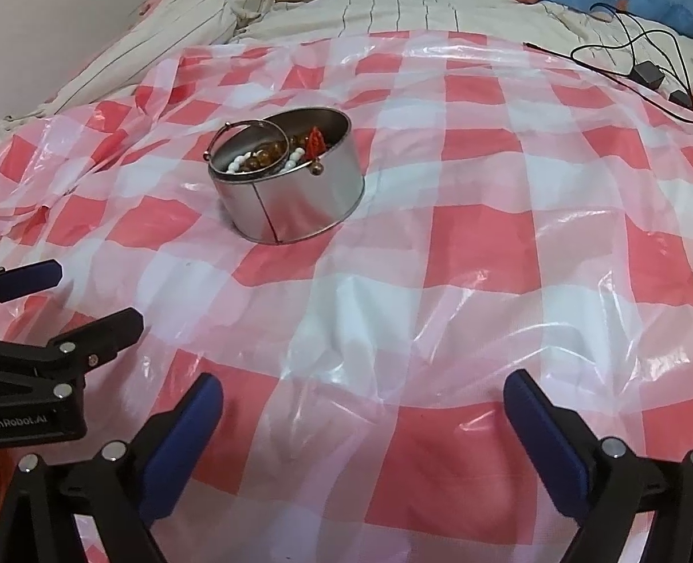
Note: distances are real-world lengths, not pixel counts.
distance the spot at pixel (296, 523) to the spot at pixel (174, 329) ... 0.119 meters
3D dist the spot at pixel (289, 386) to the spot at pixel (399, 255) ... 0.082 meters
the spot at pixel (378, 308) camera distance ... 0.156 meters
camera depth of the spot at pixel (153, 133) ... 0.353 meters
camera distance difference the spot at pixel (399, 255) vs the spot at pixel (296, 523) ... 0.074 meters
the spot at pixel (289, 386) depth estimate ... 0.142 meters
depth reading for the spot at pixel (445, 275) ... 0.158 meters
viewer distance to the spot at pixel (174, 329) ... 0.171 meters
